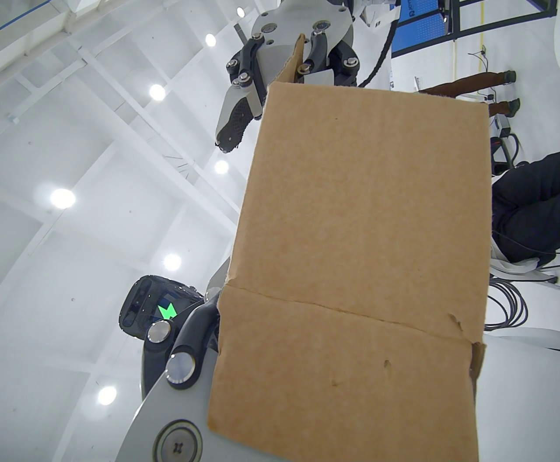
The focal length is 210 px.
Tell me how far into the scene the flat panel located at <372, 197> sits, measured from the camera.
That's 0.06 m.
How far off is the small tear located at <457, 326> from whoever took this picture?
It's roughly 0.05 m from the lens.
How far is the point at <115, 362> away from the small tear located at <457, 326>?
Around 4.49 m, point to point.
